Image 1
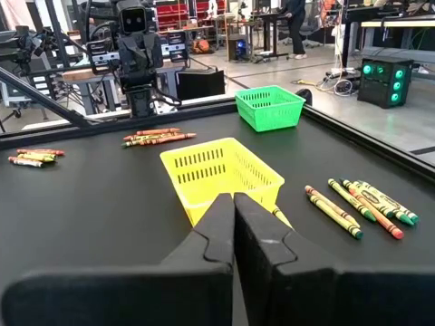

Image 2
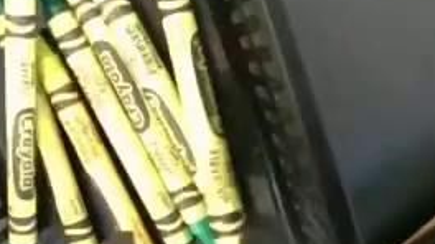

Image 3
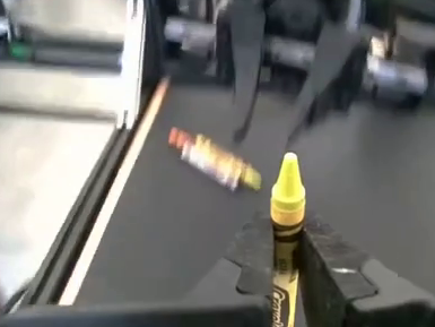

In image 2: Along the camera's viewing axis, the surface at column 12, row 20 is 0.14 metres out.
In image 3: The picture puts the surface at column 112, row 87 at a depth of 1.97 metres.
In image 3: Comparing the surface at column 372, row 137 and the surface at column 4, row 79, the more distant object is the surface at column 4, row 79.
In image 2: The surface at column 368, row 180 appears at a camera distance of 0.16 metres.
